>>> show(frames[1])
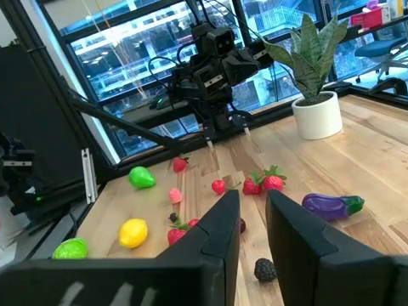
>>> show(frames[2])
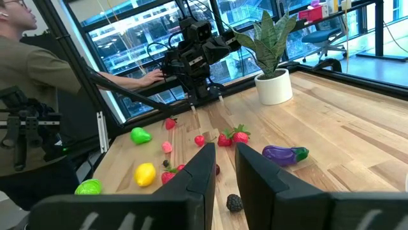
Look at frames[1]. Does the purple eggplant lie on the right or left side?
right

